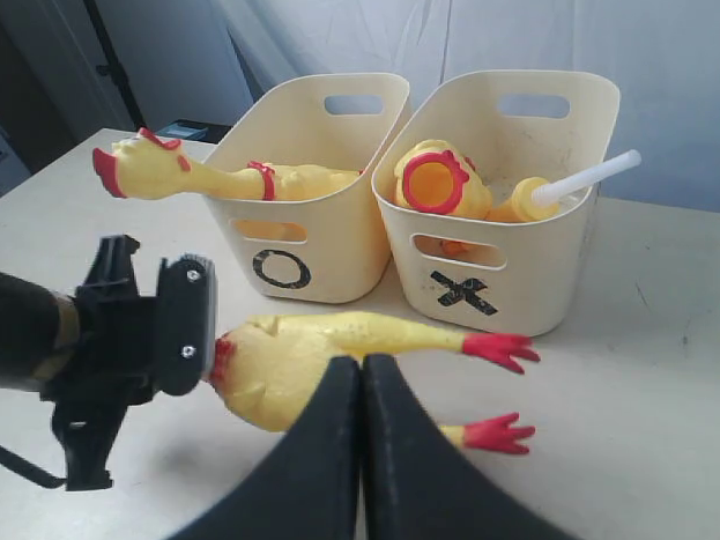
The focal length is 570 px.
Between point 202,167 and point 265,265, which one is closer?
point 202,167

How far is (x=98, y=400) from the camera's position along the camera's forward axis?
33.2 cm

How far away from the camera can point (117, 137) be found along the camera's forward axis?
1.001 meters

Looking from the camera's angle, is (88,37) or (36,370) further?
(88,37)

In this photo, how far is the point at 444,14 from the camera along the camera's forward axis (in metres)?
0.725

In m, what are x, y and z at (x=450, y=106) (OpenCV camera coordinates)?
(0.097, -0.176, 0.608)

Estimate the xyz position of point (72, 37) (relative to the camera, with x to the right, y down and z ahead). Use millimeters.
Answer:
(-773, -625, 1517)

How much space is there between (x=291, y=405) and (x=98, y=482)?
12.0 cm

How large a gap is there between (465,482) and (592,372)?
0.448 m

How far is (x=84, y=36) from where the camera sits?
1490 millimetres

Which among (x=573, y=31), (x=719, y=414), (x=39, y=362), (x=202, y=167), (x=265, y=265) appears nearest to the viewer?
(x=39, y=362)

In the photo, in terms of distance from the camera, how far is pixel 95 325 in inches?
12.92

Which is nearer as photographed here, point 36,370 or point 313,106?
point 36,370

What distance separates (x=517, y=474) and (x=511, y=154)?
1.191ft

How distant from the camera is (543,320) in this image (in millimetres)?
496

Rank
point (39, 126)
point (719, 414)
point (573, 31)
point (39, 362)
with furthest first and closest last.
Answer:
point (39, 126)
point (573, 31)
point (719, 414)
point (39, 362)

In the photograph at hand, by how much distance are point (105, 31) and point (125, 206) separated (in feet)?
1.362

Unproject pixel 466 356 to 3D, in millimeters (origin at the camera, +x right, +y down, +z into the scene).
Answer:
(95, 77, 514)

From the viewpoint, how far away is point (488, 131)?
642mm

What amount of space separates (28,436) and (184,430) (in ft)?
0.516

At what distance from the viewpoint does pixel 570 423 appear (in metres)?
0.450

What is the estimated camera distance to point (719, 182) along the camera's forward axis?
2.244ft

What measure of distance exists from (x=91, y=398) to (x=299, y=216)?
227mm
